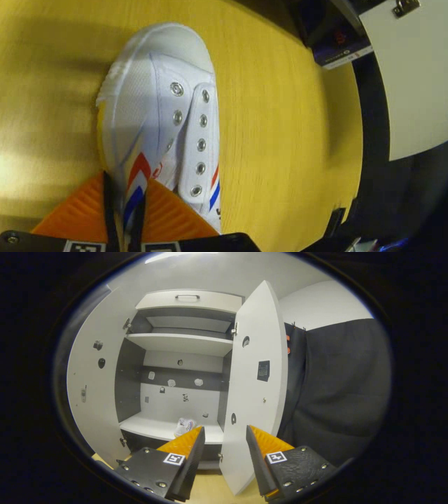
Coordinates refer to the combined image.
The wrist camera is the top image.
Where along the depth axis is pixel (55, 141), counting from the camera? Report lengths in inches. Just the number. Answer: 5.1
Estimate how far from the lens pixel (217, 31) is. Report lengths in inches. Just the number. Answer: 9.7
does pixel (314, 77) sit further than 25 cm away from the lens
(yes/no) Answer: Yes.
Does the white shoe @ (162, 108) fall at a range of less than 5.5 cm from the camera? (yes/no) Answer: No.
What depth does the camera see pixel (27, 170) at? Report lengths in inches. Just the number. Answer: 4.6
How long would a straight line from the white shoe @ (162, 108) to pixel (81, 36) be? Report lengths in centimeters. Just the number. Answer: 9.9
